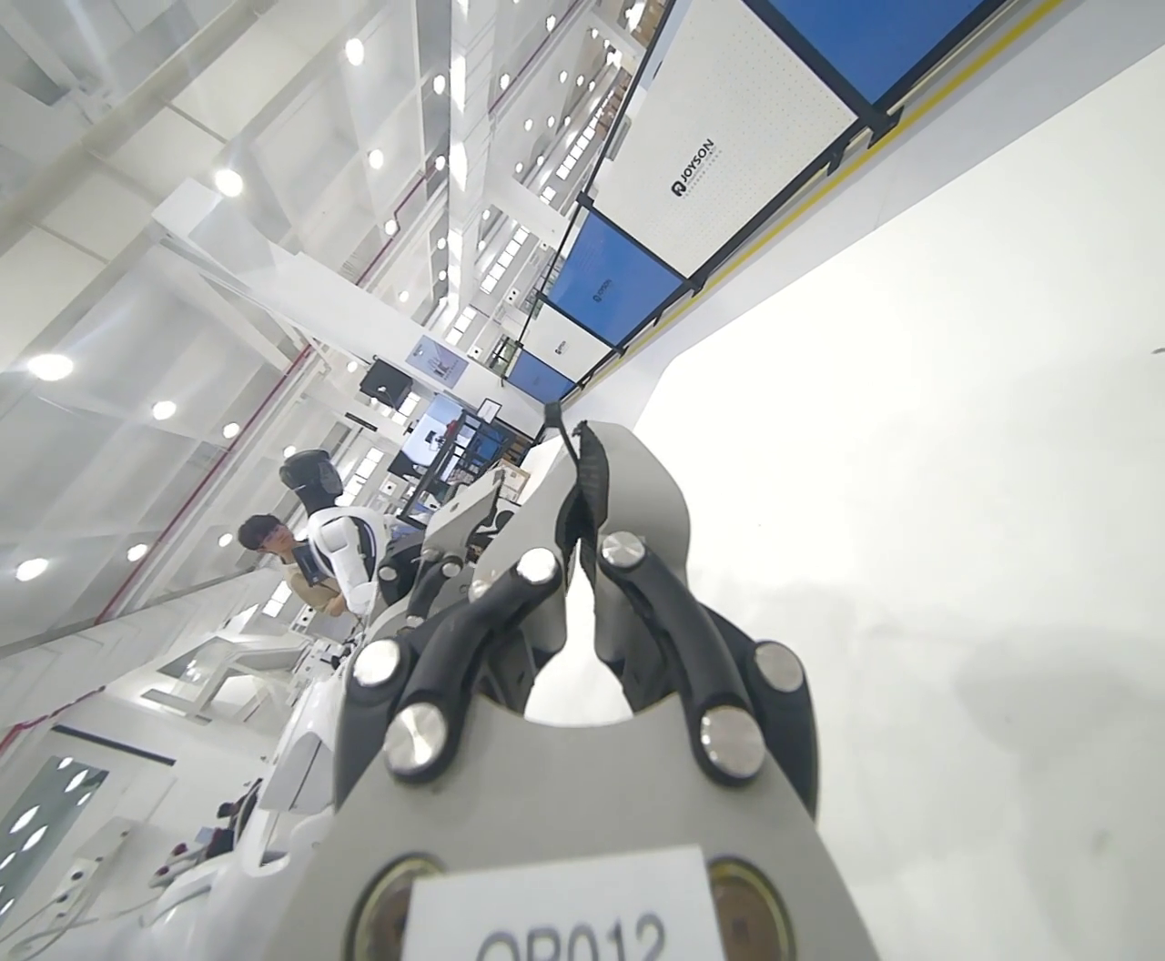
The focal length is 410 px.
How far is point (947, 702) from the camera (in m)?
0.165
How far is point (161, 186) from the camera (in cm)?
314.2
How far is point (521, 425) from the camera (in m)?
5.102
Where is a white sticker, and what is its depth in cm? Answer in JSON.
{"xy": [644, 905], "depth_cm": 4.5}
